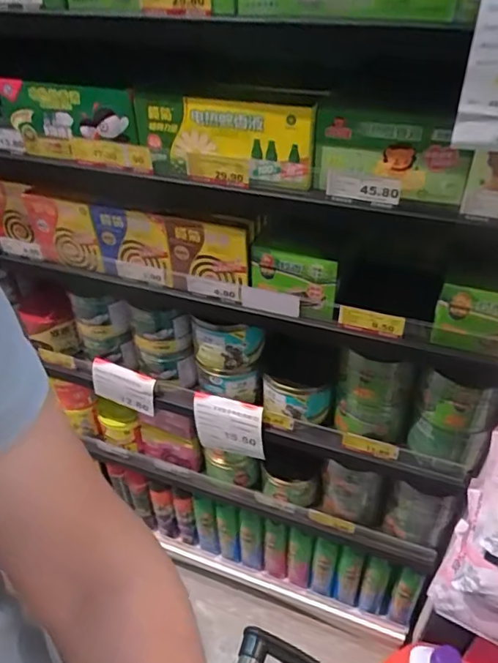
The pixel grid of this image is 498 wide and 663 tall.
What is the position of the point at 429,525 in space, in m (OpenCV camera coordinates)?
(0.361, 0.387, 1.040)

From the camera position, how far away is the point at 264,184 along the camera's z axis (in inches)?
28.17

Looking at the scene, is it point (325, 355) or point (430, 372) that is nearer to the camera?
point (430, 372)

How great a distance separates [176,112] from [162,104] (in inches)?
1.11

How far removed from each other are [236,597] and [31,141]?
4.432 ft

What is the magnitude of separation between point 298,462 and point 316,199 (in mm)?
580

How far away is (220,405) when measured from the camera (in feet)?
3.38

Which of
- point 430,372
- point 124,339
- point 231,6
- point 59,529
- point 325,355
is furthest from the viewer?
point 124,339

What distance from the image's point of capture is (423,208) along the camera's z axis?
0.67m

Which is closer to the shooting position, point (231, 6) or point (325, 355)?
point (231, 6)

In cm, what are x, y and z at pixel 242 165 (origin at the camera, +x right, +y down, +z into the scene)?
(-0.9, -22.5, 70.2)

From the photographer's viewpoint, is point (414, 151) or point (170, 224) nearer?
point (414, 151)

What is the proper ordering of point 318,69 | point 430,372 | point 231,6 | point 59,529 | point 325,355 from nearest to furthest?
point 59,529 < point 231,6 < point 318,69 < point 430,372 < point 325,355

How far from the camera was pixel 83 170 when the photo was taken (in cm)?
82.9

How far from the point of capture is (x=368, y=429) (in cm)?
95.1

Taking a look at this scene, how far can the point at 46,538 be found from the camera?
329 millimetres

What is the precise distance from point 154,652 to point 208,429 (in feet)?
2.44

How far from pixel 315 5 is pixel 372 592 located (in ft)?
4.20

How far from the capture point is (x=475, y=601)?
929mm

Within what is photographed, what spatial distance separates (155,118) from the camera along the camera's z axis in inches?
29.10

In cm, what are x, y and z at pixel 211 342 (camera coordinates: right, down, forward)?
(-7.0, 2.0, 97.1)

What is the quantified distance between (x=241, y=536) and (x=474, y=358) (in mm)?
904

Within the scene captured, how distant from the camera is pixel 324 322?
32.18 inches
